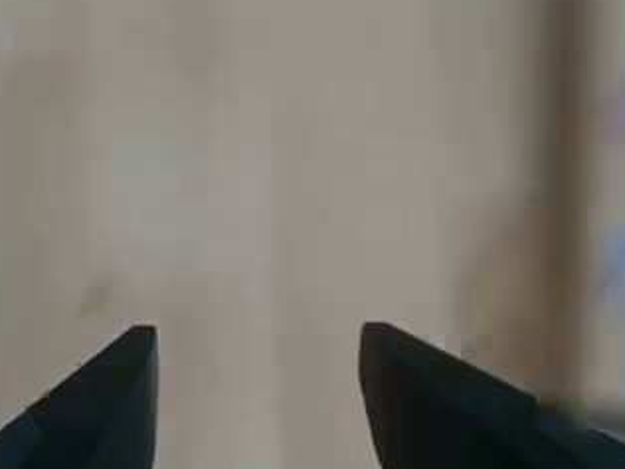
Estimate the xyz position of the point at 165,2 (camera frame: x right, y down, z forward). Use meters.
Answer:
(-0.078, -0.123, 0.334)

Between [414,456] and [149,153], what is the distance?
0.261 metres

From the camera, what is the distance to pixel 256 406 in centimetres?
31.7

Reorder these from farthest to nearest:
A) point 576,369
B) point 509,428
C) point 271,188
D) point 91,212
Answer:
1. point 576,369
2. point 271,188
3. point 91,212
4. point 509,428

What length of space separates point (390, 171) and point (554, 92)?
107mm

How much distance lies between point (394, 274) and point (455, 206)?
0.165 feet

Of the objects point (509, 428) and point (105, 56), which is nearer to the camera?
point (509, 428)

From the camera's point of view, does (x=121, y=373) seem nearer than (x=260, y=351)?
Yes

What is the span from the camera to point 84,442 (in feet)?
0.204

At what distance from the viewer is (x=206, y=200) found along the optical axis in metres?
0.325

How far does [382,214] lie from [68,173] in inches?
6.45

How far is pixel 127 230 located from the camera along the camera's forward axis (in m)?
0.313

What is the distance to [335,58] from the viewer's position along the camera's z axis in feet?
1.159

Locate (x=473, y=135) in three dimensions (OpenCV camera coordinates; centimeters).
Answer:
(8.5, -5.3, 36.7)

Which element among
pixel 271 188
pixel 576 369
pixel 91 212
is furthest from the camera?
pixel 576 369

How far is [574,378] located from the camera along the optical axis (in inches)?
14.24

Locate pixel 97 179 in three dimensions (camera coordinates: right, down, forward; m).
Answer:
(-0.108, -0.028, 0.312)

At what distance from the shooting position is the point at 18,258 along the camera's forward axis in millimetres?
297

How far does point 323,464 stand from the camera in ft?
1.055

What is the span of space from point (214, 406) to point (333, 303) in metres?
0.079

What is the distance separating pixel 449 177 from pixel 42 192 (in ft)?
0.701

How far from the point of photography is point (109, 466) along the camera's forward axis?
0.066 m

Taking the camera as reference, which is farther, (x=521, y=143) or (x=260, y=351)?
(x=521, y=143)
